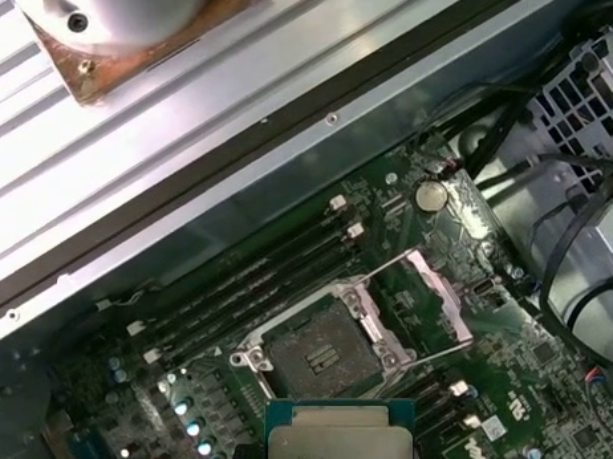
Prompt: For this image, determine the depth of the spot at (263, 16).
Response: approx. 15.1 inches

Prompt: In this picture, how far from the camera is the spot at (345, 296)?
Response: approx. 13.0 inches

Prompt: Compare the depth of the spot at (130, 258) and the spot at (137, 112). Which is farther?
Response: the spot at (137, 112)

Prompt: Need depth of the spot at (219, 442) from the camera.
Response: approx. 12.8 inches

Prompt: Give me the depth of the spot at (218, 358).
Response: approx. 13.1 inches

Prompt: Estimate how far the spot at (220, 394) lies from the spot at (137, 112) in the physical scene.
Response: approx. 8.1 inches

